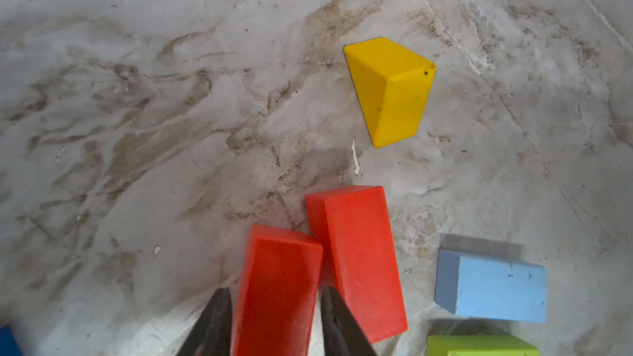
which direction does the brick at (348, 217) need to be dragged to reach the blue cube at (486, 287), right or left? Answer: Right
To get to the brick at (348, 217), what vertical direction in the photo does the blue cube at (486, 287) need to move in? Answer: Up
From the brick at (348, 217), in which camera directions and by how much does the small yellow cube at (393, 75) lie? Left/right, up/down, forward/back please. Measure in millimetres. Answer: Right: 24 millimeters, up: 61 millimeters and forward: 11 millimeters
